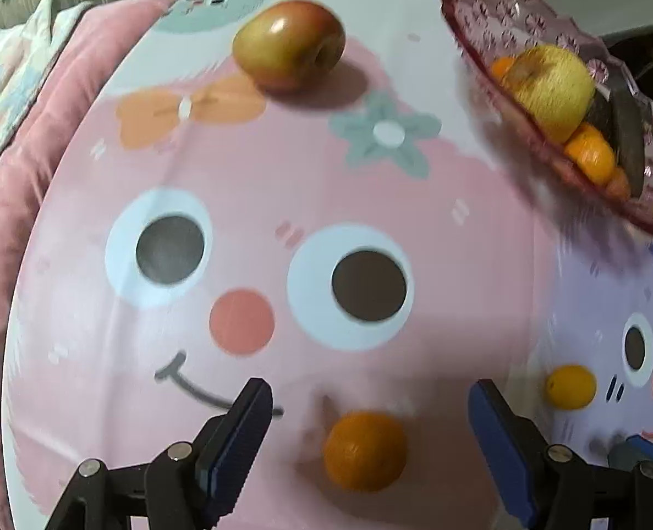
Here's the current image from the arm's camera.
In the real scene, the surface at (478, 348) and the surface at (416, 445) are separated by 6.7 cm, point to point.
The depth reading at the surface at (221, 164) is 19.3 cm.
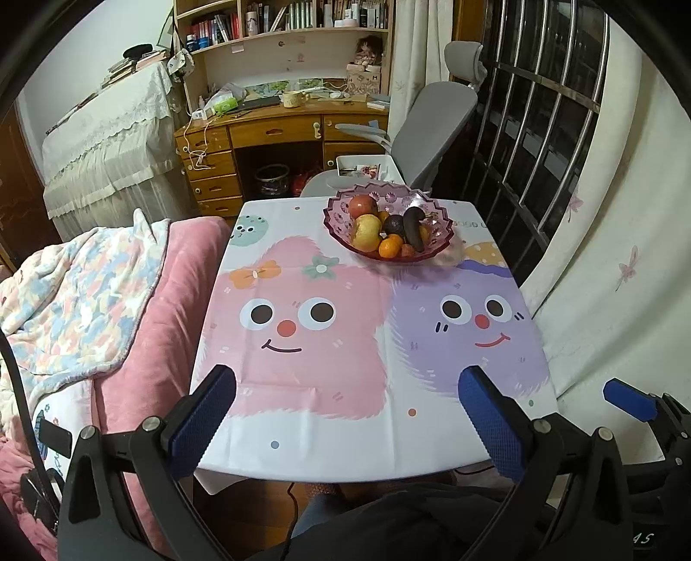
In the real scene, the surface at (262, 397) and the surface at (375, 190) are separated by 52.7 cm, point to point.
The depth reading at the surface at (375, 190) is 62.7 cm.
